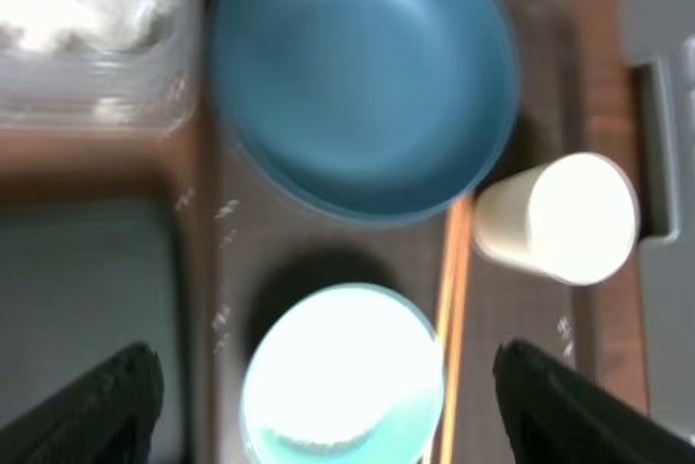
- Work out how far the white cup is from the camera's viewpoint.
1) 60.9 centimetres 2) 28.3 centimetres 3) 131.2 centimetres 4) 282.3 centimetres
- 2)
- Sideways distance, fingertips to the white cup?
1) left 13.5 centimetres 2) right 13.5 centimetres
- 2)
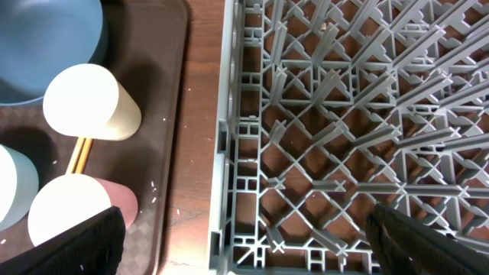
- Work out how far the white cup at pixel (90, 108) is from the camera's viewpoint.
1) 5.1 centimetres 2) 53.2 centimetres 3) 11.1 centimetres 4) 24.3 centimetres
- 4)
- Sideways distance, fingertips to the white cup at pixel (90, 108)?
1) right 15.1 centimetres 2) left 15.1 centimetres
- 2)
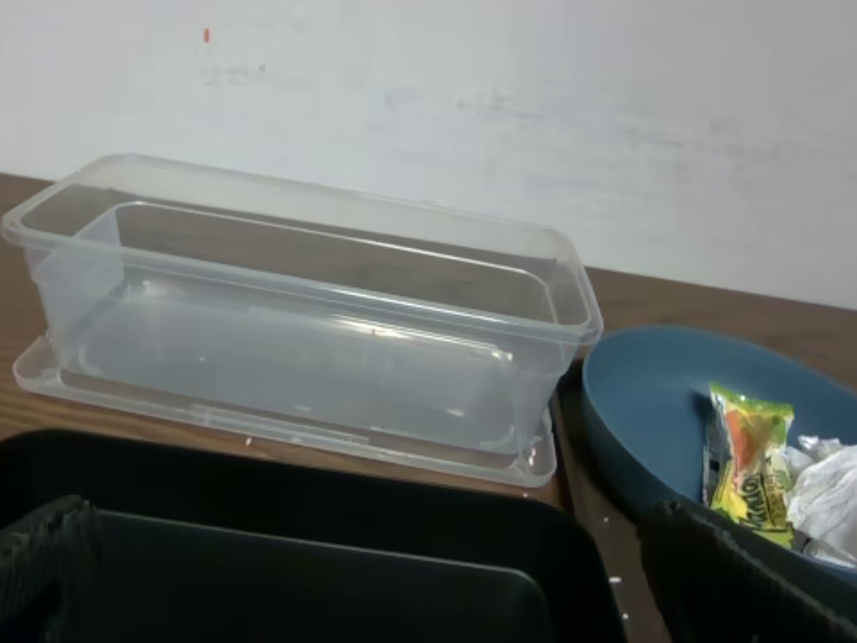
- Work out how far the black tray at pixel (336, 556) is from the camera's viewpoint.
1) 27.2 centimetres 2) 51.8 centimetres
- 1)
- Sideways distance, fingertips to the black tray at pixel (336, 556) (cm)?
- Left 1.5 centimetres
